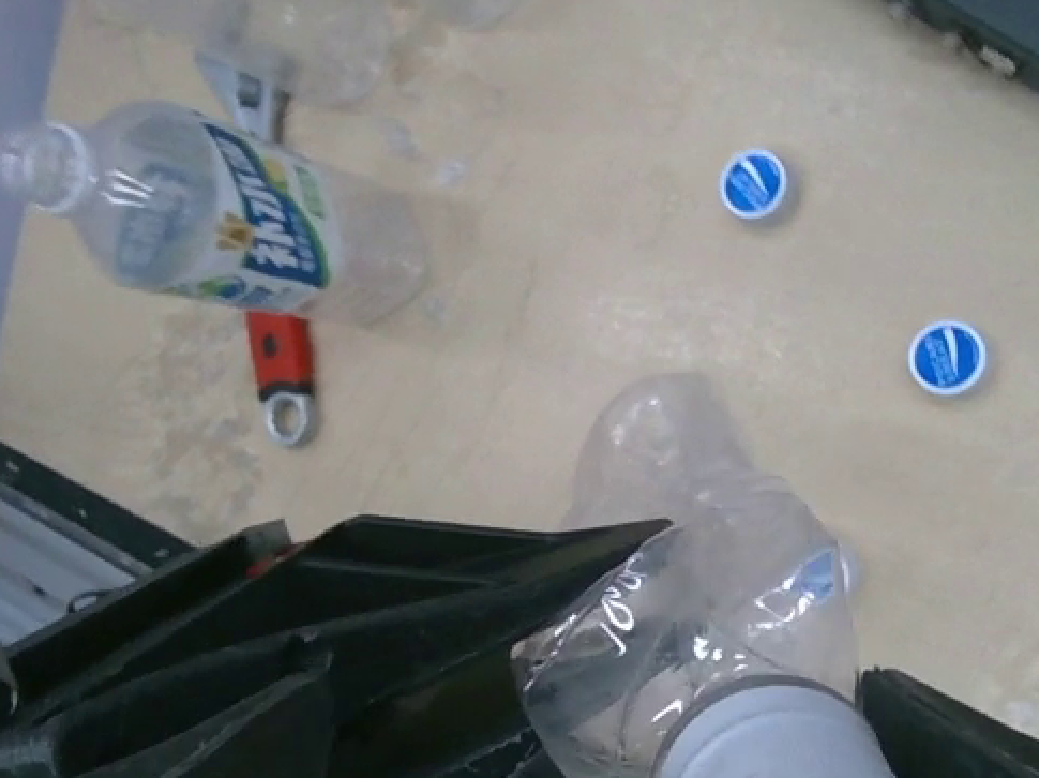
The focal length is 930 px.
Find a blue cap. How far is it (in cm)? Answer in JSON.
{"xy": [950, 356], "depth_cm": 36.4}
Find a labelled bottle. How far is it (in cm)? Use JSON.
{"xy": [217, 221], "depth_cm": 35.8}
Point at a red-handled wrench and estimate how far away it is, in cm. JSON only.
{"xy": [288, 406], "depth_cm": 52.0}
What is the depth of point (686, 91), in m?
0.421
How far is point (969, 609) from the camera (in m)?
0.378
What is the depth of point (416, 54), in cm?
48.3
